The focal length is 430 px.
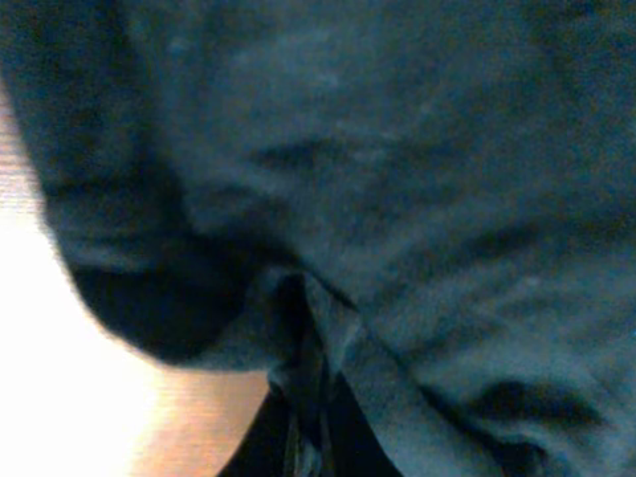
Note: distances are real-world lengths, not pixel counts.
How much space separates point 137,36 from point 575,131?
0.088 m

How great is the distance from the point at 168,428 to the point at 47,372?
3.5 cm

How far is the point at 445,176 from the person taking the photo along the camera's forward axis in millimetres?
92

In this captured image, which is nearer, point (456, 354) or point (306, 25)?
point (306, 25)

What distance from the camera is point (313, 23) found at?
0.079m

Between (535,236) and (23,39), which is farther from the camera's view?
(535,236)

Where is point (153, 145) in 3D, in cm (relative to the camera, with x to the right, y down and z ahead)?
(-3.2, -1.8, 8.4)

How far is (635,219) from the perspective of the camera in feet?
0.323

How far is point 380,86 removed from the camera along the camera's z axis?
0.273 ft

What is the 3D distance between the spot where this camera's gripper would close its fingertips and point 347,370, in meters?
0.012

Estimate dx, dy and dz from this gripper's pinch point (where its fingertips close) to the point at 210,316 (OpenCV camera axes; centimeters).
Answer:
(-2.2, -1.7, -0.2)

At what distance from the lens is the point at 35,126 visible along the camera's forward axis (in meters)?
0.080

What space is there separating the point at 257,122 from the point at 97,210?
0.119ft

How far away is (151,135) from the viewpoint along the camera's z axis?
0.083 metres

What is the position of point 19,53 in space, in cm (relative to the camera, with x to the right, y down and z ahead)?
(-5.4, -3.4, 7.7)

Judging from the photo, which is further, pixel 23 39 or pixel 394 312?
pixel 394 312

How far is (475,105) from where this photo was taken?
0.284 ft

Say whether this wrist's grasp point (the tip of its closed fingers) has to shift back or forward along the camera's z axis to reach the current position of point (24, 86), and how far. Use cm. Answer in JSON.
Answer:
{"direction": "back", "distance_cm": 1.7}

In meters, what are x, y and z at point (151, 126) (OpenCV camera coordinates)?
(-0.032, -0.022, 0.082)

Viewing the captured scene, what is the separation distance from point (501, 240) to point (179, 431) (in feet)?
0.323

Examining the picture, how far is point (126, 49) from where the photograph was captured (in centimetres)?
7.7

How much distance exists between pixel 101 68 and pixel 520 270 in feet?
0.317

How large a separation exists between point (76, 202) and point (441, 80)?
0.076m

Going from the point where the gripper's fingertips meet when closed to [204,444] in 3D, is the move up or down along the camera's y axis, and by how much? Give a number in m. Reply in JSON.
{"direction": "down", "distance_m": 0.025}

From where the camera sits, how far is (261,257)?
0.094m
